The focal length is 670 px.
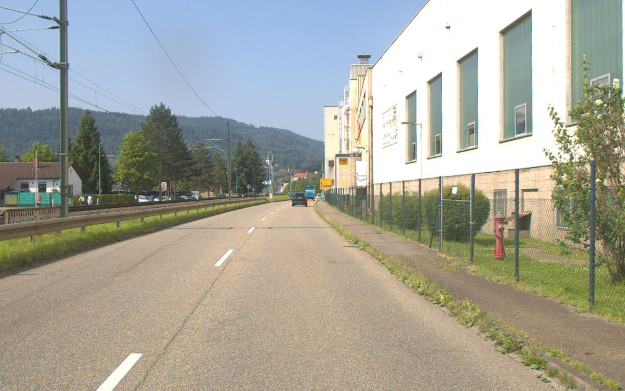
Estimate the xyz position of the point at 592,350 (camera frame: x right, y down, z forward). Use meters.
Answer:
(2.61, 1.38, 6.35)

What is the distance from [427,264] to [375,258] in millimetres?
2199

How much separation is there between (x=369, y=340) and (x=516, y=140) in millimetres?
18251

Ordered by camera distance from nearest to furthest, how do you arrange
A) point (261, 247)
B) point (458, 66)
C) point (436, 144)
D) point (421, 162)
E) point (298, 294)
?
point (298, 294) → point (261, 247) → point (458, 66) → point (436, 144) → point (421, 162)

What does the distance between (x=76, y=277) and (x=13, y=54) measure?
59.5 feet

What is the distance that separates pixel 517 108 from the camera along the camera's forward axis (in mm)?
24208

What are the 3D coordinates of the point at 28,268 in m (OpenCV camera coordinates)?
(-5.63, 1.38, 13.16)

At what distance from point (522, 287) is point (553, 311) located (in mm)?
2151

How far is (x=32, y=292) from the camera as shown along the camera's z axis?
10.1 m

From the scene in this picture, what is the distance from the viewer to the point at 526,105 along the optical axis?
23211mm

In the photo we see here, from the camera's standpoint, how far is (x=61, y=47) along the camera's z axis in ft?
85.6

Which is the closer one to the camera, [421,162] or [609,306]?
[609,306]

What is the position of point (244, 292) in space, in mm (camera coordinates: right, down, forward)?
(-1090, 1476, 10737)

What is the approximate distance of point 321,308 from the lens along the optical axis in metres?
9.12

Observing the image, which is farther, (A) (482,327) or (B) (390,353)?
(A) (482,327)

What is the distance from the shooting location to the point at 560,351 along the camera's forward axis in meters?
6.20

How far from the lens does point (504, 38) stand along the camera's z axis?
25483 millimetres

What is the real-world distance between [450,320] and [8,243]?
10.7m

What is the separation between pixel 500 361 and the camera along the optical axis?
21.0 feet

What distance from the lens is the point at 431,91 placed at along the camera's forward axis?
36.5m

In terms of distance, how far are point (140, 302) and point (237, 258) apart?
6419mm

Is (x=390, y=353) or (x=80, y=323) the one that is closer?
(x=390, y=353)

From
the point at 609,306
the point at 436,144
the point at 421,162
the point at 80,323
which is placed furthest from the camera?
the point at 421,162
